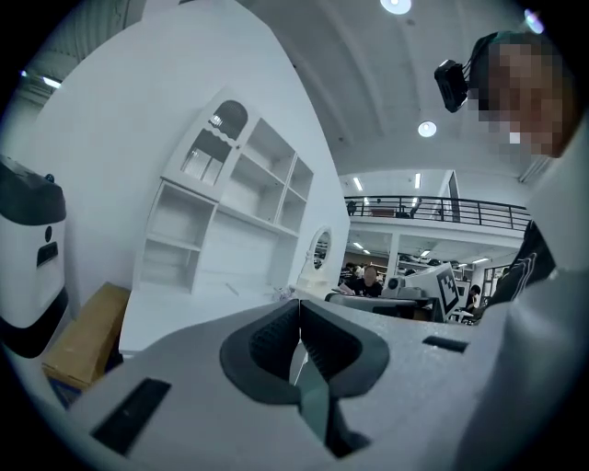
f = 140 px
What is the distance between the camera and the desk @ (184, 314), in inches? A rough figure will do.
16
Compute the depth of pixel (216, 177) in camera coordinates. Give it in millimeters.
613
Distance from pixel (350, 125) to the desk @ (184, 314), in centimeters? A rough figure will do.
601
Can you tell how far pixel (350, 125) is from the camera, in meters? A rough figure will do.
4.03
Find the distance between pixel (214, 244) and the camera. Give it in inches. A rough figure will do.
34
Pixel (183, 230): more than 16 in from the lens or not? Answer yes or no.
yes
